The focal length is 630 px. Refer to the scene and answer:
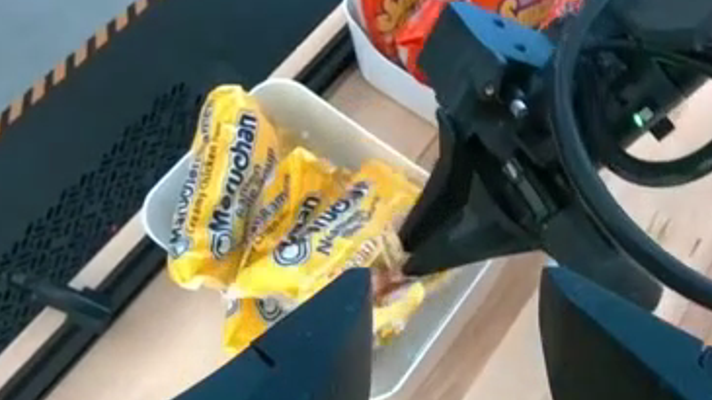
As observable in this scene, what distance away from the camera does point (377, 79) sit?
0.51 m

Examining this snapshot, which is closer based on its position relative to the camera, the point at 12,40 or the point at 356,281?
the point at 356,281

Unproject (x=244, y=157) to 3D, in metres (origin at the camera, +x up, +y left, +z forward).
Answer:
(0.026, 0.067, 0.392)

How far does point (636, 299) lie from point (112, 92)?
1.47 meters

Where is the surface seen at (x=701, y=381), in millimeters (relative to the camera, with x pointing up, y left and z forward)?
(-19, -36, 64)

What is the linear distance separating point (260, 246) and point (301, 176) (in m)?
0.05

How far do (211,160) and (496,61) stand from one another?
20.6 cm

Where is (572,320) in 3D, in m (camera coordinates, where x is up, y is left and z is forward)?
(-0.017, -0.031, 0.088)

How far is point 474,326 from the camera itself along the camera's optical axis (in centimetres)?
45.0

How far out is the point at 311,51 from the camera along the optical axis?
1.760 feet

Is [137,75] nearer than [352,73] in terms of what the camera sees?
No

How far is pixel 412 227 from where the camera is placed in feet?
1.11

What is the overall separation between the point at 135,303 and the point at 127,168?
15.64 inches

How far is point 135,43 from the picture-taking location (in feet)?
5.13

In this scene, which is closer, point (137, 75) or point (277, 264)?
point (277, 264)

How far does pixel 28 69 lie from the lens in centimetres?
158.1

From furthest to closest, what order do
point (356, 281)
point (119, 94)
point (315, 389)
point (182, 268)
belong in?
point (119, 94)
point (182, 268)
point (356, 281)
point (315, 389)

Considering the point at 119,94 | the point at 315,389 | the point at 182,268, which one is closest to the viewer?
the point at 315,389

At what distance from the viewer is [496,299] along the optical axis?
0.46 metres

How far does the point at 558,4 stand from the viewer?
37.3 centimetres

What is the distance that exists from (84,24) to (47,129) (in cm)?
32.2

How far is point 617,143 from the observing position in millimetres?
262

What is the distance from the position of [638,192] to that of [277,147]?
0.28m
